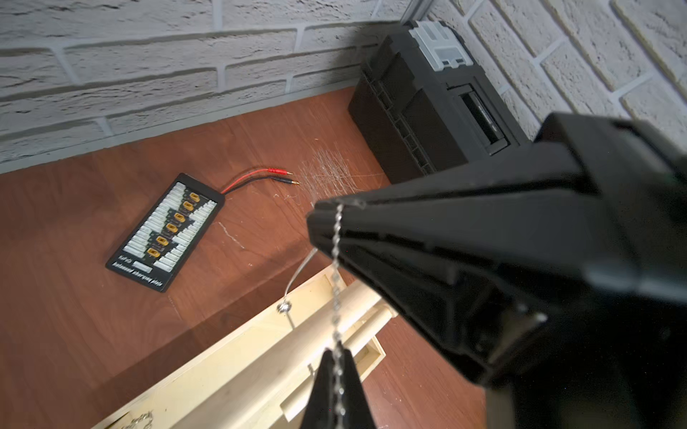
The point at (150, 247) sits 304 mm from the camera.
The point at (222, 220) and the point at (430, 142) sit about 357 mm from each other.
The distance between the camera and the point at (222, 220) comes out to 363 mm.
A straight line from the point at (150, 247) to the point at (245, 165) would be 177 mm long.
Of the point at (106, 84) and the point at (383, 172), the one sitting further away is the point at (383, 172).
